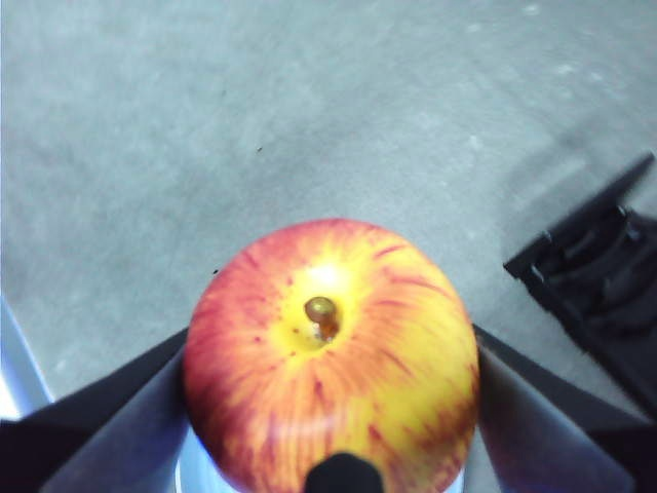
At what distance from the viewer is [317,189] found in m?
0.419

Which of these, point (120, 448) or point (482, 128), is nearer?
point (120, 448)

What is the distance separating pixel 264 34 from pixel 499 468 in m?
0.461

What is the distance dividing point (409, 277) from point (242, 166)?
0.347m

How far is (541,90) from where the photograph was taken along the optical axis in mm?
458

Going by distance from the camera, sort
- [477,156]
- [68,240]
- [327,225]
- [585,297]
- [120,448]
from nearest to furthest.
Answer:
[120,448] < [327,225] < [585,297] < [68,240] < [477,156]

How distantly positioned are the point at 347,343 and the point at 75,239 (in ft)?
1.243

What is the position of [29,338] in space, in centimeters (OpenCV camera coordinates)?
(-24.3, 7.4, 36.7)

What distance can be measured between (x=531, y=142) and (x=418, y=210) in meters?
0.130

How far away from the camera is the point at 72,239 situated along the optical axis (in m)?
0.395

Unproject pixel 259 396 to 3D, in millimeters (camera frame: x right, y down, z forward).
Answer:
(-14, 28, 86)

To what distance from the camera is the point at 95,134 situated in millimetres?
427

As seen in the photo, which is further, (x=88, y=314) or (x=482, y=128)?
(x=482, y=128)

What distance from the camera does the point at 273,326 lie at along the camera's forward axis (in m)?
0.095

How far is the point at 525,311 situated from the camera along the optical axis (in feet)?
1.271

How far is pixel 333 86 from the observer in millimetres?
454

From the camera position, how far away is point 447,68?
464mm

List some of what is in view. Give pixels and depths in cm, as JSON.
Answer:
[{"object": "apple", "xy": [332, 353], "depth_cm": 8.9}]
